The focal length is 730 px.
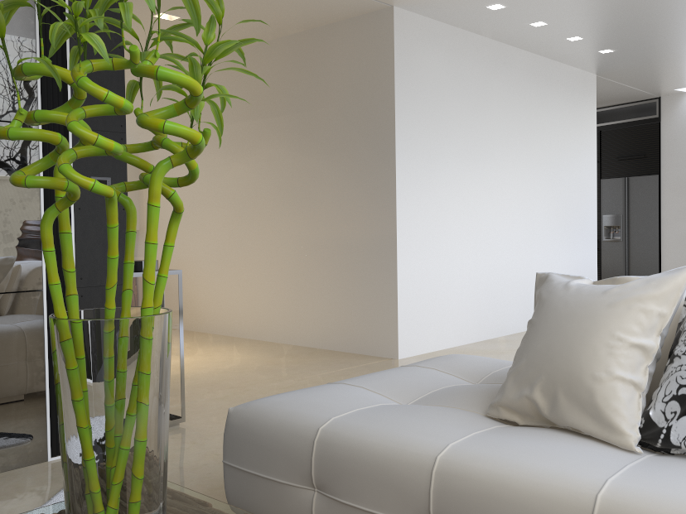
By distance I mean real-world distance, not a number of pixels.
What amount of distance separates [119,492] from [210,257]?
21.9 feet

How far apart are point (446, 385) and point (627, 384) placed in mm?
941

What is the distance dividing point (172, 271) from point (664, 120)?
8503 millimetres

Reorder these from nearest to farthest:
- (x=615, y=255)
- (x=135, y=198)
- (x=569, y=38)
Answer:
(x=569, y=38) → (x=135, y=198) → (x=615, y=255)

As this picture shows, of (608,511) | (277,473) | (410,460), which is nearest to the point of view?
(608,511)

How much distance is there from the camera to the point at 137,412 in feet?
3.98

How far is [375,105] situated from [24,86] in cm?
327

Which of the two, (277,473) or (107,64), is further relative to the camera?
(277,473)

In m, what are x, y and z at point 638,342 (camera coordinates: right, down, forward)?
(0.82, 0.24, 2.02)

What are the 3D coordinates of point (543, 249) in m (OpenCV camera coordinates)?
(2.15, -0.08, 7.84)

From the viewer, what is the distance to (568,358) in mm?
2094

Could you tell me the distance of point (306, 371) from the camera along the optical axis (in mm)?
5645

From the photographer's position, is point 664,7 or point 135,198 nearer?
point 664,7

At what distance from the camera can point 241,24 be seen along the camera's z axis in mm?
6474

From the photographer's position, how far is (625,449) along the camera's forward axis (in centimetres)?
193

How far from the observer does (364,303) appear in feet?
20.7

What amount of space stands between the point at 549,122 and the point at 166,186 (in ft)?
23.6

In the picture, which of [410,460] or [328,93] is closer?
[410,460]

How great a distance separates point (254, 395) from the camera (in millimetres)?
4855

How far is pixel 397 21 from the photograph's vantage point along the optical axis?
601 cm

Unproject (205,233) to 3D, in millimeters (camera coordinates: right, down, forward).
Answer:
(-1454, -247, 7835)

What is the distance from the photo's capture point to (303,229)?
6.80 m

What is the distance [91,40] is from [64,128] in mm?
2804
